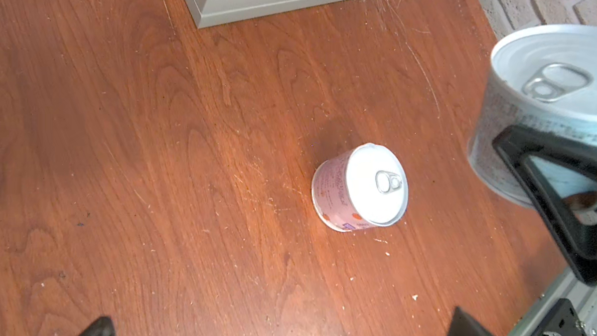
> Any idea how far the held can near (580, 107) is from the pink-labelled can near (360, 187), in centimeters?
18.4cm
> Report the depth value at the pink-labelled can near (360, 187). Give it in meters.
0.310m
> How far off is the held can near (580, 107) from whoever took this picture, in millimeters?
145mm
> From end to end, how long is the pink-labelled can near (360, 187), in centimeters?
9.7cm
